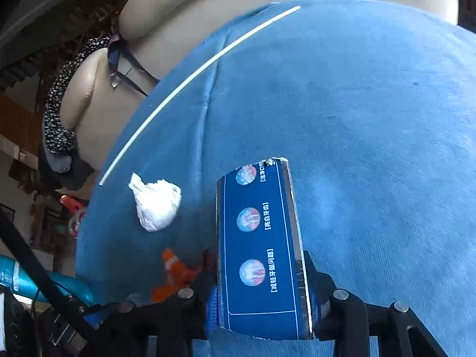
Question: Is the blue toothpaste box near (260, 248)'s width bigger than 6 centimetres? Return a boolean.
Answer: False

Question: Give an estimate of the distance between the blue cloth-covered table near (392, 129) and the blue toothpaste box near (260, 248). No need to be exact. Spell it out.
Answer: Thirteen centimetres

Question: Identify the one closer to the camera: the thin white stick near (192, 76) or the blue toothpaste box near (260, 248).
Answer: The blue toothpaste box

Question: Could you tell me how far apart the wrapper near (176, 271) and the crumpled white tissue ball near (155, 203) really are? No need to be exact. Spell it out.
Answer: Six centimetres

